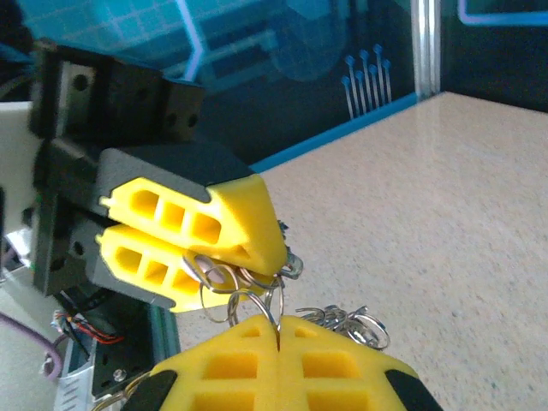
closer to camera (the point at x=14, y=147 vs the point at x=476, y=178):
point at x=14, y=147
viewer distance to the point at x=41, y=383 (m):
0.41
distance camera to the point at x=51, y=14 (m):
0.53
